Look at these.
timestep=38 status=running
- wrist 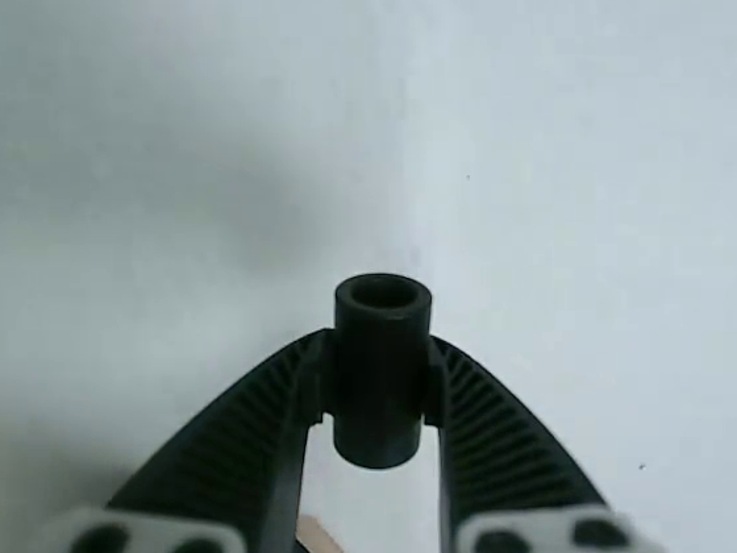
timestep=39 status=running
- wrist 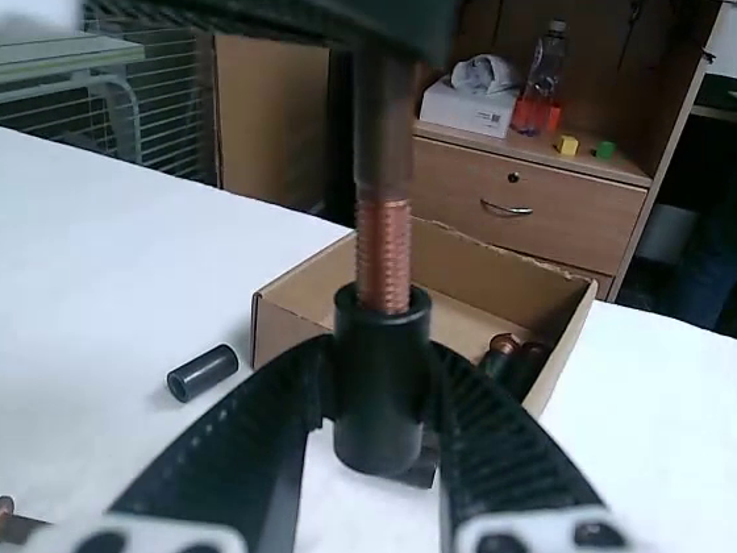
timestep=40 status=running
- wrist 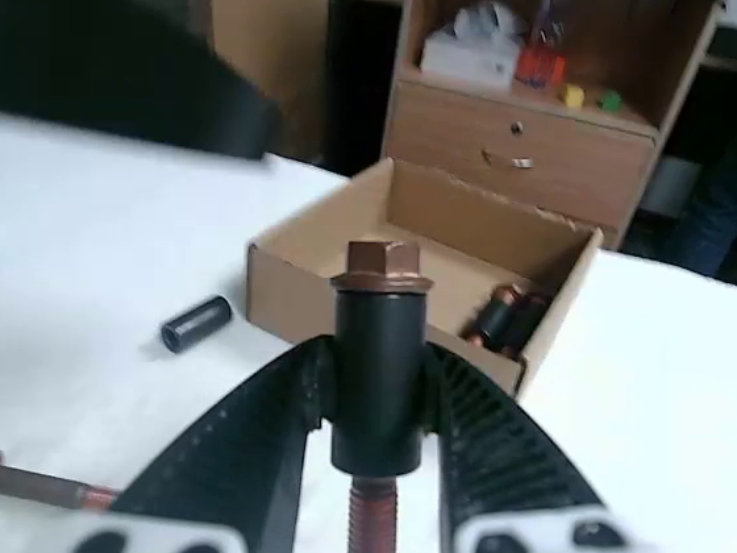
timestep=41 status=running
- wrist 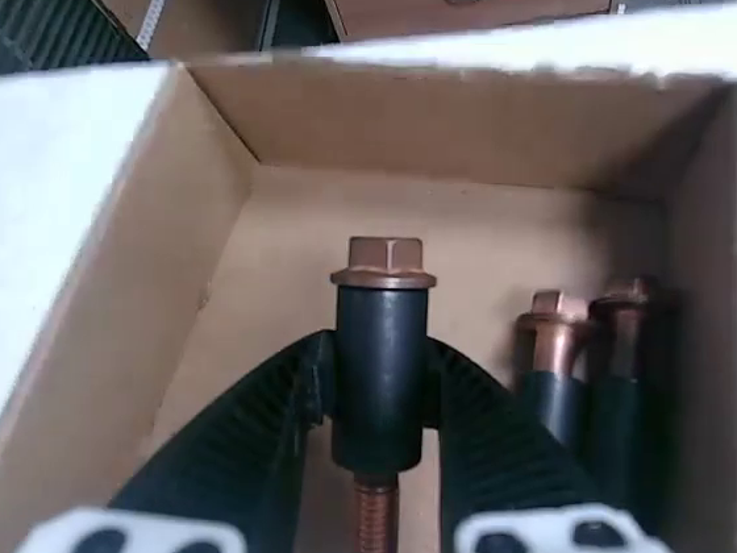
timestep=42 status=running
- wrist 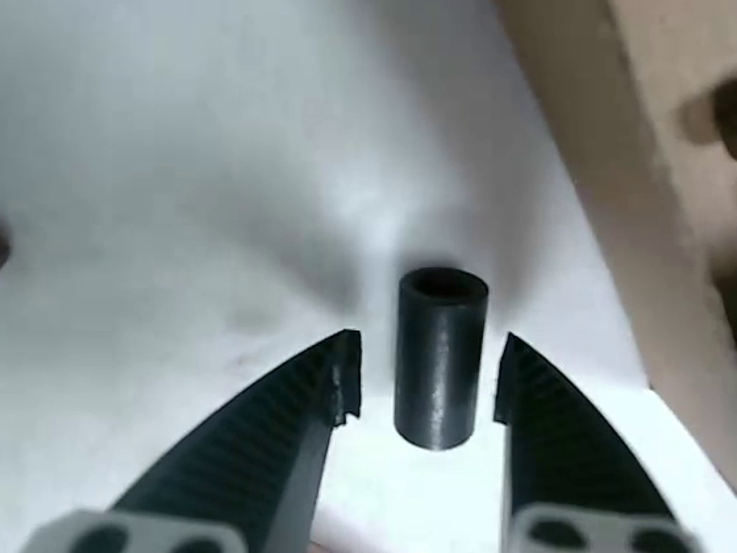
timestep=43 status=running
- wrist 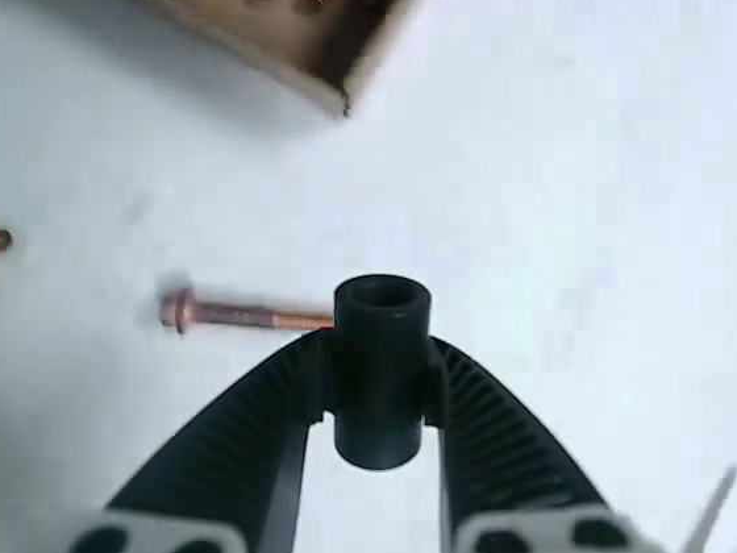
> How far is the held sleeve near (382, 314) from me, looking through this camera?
approximately 11.5 centimetres
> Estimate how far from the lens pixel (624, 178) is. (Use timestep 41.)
approximately 16.9 centimetres
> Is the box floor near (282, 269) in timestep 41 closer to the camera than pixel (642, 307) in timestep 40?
yes
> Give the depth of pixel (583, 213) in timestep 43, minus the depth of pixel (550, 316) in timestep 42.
12.5 centimetres
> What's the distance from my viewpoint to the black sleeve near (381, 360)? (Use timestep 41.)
approximately 12.4 centimetres
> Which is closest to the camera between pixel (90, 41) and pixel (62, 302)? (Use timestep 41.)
pixel (62, 302)
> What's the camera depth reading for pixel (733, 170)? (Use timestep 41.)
approximately 12.3 centimetres
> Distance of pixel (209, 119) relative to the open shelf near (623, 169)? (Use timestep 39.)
approximately 80.3 centimetres
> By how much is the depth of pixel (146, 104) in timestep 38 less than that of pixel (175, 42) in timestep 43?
7.8 centimetres
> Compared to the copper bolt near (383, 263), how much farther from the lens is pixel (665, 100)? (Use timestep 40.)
approximately 91.6 centimetres
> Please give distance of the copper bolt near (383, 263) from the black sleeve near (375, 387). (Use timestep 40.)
approximately 2.6 centimetres
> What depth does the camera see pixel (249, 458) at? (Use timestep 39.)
approximately 9.5 centimetres
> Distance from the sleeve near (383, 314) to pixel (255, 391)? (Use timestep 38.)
approximately 2.9 centimetres
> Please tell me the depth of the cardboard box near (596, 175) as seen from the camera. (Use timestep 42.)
approximately 9.2 centimetres
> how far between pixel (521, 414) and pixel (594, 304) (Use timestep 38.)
approximately 8.0 centimetres
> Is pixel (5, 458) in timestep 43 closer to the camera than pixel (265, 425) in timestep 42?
no
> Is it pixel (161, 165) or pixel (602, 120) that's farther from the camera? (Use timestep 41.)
pixel (161, 165)
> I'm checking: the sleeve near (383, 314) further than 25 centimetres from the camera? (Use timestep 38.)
no
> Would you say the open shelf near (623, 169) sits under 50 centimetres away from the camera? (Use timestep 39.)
no
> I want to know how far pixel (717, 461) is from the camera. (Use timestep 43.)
approximately 26.5 centimetres
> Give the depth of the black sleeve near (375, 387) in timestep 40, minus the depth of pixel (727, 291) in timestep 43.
-12.8 centimetres
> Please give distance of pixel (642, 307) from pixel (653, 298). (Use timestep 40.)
approximately 1.8 centimetres
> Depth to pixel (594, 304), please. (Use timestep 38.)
approximately 17.2 centimetres
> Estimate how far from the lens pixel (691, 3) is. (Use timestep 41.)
approximately 105.6 centimetres
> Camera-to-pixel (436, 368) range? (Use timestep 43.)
approximately 12.4 centimetres
